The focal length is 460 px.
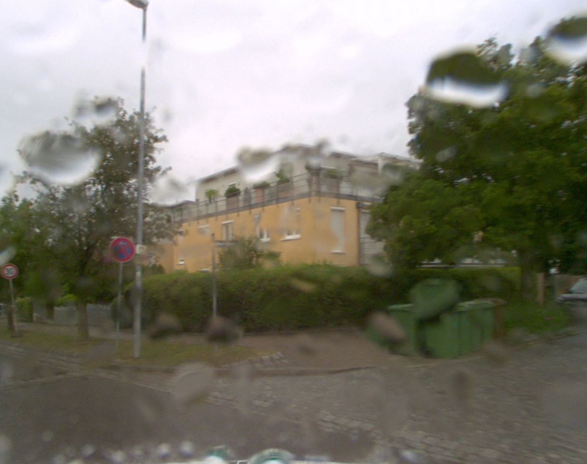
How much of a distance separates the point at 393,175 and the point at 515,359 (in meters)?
6.65

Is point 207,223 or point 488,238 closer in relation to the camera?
point 488,238

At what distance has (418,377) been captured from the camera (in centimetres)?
744

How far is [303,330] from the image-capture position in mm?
14777

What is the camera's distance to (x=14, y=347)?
14327 millimetres

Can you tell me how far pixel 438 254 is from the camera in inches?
505

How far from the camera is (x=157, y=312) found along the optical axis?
18889mm

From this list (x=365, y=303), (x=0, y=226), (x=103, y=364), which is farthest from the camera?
(x=0, y=226)

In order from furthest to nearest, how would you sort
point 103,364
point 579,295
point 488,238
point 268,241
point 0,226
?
point 268,241, point 0,226, point 579,295, point 488,238, point 103,364

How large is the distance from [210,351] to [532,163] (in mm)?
8175

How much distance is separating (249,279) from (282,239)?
7852mm

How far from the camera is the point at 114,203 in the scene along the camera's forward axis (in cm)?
1253

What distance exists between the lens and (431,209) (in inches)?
478

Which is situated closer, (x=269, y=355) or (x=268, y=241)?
(x=269, y=355)

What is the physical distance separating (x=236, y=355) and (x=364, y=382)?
2875mm

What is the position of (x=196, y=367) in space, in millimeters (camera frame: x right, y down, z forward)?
(-1856, 2516, 8353)

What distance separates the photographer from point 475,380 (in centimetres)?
726

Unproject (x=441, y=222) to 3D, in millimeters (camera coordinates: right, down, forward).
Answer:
(3702, -179, 12482)

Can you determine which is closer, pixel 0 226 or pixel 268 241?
pixel 0 226

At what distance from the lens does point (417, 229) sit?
12.1m

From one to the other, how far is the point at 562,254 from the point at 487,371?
24.1 meters

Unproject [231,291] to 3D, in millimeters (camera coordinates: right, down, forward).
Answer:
(-2243, 2061, 15984)

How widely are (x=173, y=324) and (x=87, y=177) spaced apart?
8642 mm
